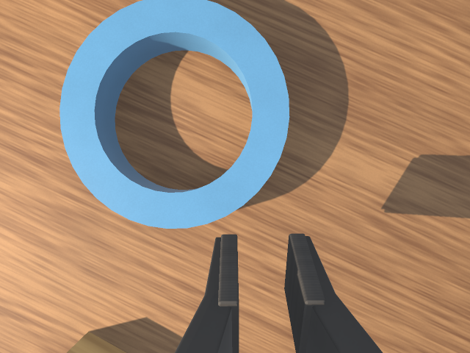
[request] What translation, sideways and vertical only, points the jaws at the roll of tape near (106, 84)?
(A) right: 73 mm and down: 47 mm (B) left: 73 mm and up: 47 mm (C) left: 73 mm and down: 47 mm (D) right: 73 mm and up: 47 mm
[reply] B
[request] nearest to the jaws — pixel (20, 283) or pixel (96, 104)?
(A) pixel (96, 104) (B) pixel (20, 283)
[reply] A
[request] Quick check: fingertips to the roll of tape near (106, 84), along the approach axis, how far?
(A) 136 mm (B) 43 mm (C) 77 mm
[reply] C
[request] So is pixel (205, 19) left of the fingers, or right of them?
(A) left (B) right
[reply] A
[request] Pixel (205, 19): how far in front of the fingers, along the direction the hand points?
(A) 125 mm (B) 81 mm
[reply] B
